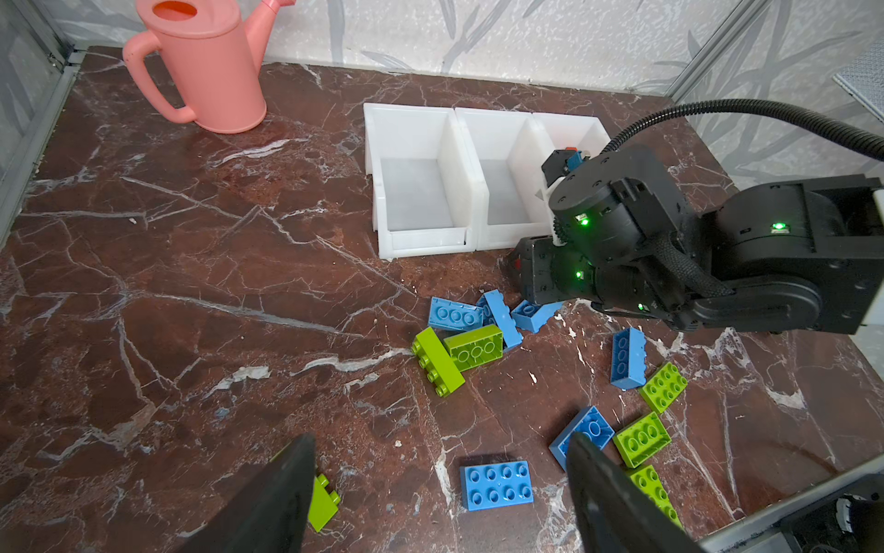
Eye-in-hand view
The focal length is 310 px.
> Of the green brick seen at (642, 438) or the studs-up blue lego seen at (495, 485), which would a left-moving sweep hit last?
the studs-up blue lego
> Cropping steadily from the right border, which object starts losing pixels first: the studs-up blue lego seen at (495, 485) or the green brick seen at (642, 438)?
the green brick
> Using the usual image convention with the origin at the top-left corner, which has a greater row index: the green lego seen at (434, 360) or the studs-up blue lego seen at (495, 485)?
the studs-up blue lego
